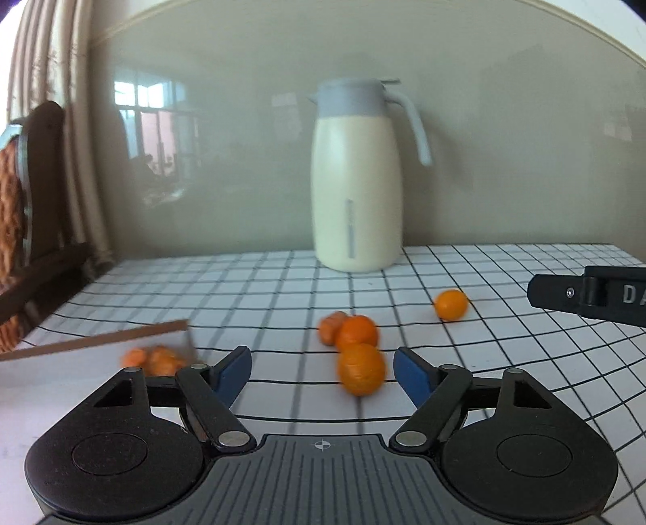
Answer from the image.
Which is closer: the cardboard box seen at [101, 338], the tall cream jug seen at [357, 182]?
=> The cardboard box.
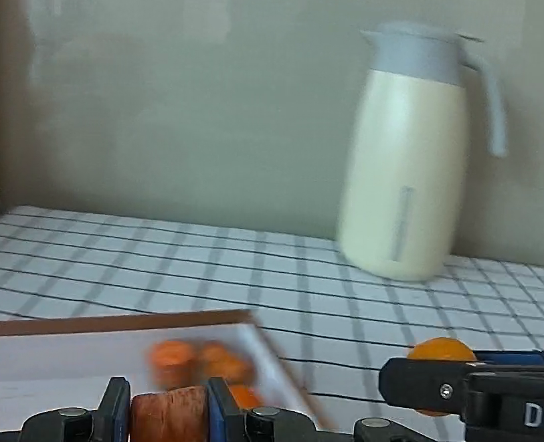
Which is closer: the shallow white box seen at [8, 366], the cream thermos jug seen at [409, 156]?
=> The shallow white box.
